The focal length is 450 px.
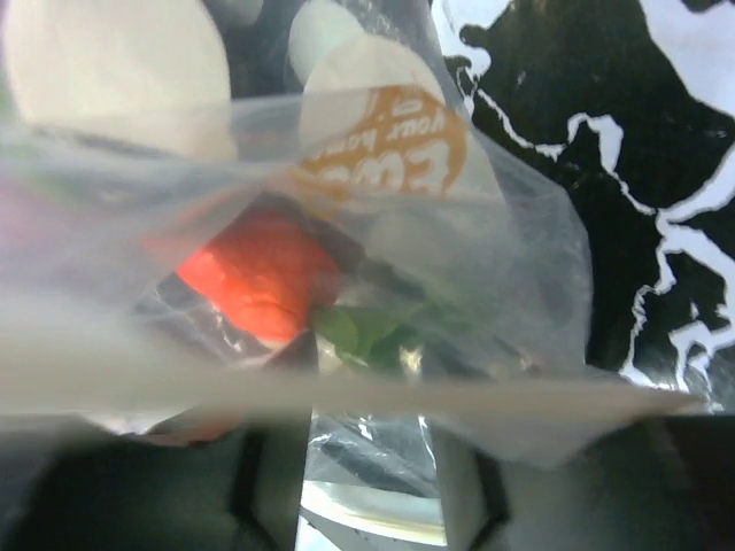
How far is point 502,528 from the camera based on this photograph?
6.4 centimetres

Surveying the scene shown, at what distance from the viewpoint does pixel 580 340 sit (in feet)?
0.37

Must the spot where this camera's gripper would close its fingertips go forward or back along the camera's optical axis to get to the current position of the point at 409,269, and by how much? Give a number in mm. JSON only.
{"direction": "back", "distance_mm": 34}

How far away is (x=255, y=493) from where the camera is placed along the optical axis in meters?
0.07

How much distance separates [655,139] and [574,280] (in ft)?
0.12

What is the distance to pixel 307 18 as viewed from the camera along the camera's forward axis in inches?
4.46

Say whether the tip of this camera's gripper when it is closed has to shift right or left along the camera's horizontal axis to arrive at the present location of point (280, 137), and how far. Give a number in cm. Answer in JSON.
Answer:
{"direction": "left", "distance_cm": 2.2}

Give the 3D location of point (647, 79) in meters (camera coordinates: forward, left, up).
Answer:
(0.078, -0.048, 0.035)

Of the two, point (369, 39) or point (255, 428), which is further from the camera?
point (369, 39)

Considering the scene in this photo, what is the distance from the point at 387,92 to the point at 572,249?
0.06 metres

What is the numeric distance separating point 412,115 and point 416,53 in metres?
0.01

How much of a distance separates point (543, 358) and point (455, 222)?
0.139ft

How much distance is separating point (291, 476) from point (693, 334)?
93 mm

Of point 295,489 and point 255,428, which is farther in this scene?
point 295,489

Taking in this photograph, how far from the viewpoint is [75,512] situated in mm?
36

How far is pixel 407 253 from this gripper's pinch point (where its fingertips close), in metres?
0.04

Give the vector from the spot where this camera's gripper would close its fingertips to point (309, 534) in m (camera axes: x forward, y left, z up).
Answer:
(0.212, 0.049, -0.187)

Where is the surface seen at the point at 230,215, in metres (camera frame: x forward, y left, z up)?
(0.118, 0.037, 0.017)

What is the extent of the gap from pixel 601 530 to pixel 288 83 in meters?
0.12

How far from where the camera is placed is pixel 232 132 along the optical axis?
0.393 ft

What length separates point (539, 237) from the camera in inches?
4.09

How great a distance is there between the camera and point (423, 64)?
10.3cm

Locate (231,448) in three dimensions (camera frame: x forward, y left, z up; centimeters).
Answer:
(6.2, 1.9, -2.3)

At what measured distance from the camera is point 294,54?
118 millimetres
